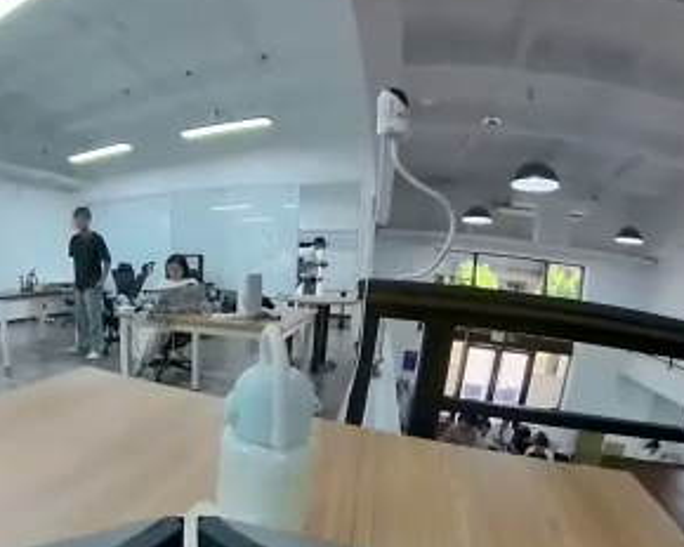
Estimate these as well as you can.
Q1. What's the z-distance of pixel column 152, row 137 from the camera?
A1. 520 cm.

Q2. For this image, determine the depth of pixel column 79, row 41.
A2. 303 cm.

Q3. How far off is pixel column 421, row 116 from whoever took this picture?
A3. 554 cm.

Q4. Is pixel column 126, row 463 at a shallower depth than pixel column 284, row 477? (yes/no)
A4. No.

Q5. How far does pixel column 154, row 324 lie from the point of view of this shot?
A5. 168 cm.

